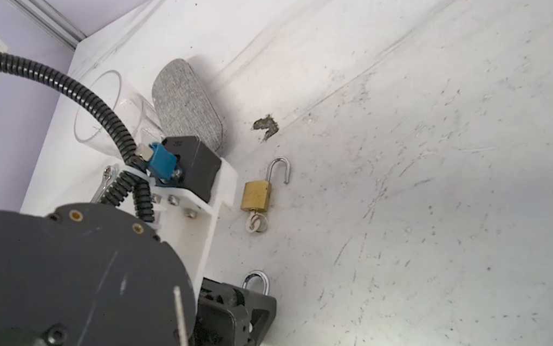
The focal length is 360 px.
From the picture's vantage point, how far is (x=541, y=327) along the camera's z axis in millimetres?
214

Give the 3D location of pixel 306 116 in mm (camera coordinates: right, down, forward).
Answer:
(22, -44, 347)

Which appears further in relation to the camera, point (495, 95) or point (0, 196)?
point (0, 196)

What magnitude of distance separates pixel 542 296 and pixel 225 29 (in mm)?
391

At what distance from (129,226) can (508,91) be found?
255 mm

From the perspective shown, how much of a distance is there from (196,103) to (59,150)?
1.219 ft

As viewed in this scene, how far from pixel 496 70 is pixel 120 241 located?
270 mm

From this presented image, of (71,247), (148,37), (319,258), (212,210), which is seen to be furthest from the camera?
(148,37)

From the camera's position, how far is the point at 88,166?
519 millimetres

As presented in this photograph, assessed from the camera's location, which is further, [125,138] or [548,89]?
[548,89]

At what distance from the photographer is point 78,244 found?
0.096m

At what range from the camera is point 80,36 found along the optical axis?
762 mm

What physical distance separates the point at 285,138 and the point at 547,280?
0.201m

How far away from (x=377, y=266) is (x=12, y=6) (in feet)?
2.606

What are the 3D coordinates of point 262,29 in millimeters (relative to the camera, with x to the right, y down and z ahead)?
(-20, -145, 428)

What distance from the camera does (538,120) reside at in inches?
10.23

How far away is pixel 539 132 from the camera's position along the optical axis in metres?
0.257

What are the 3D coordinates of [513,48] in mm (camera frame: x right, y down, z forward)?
(146, -71, 287)

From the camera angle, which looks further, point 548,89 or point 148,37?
point 148,37

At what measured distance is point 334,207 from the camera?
11.64 inches

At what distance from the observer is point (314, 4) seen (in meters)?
0.402

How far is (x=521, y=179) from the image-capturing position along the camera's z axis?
0.249 meters

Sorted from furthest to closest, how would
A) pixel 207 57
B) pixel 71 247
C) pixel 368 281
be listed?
pixel 207 57 > pixel 368 281 > pixel 71 247
